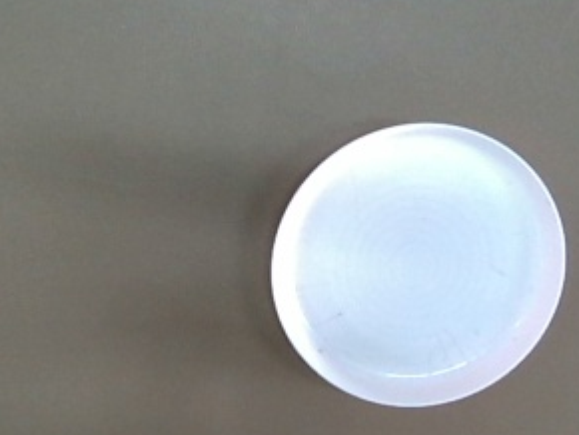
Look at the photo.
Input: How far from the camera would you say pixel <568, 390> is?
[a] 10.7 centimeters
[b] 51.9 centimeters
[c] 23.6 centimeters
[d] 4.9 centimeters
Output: b
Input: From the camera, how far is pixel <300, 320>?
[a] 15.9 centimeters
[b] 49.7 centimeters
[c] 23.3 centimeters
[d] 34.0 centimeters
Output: b
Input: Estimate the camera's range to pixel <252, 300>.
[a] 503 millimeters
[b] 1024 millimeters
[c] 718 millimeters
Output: a
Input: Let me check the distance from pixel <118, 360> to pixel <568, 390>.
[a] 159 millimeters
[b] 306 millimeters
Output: b
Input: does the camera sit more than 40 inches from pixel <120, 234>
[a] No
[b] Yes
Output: a
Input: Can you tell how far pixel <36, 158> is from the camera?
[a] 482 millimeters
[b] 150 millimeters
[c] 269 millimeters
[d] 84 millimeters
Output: a
